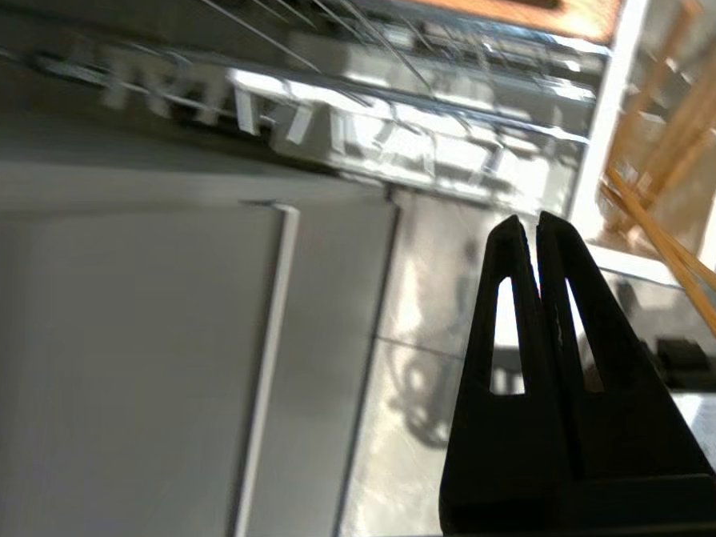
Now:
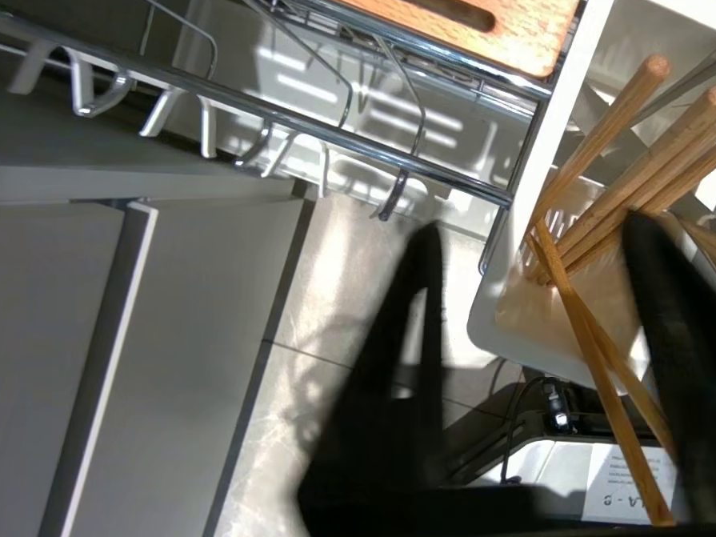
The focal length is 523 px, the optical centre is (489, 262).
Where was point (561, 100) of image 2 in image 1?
[619, 60]
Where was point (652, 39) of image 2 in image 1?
out of view
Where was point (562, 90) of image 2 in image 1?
[618, 45]
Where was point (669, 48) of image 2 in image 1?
[704, 0]
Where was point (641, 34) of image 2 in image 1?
out of view
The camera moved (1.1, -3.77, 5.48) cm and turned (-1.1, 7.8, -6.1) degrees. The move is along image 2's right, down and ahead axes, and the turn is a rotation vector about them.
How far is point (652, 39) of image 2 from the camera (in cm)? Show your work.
In image 1: out of view, so can't triangulate
Estimated depth ≈ 21.6 cm
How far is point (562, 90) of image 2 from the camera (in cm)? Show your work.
In image 1: (618, 45)
Lens distortion: small
Corrected for the turn = (618, 45) rotated by (1.1, -7.8, 6.1) degrees = (568, 50)
Shift in y = 50 - 90 = -40 px
Pixels from centre = 50 - 262 = -212 px
Depth = (focal length × move down - pixels from centre × move ahead) / shift = (523 × (-3.77) - (-212) × 5.48) / (-40) = (-1971.71 - (-1161.76)) / (-40) = -809.95 / (-40) = 20.2 cm
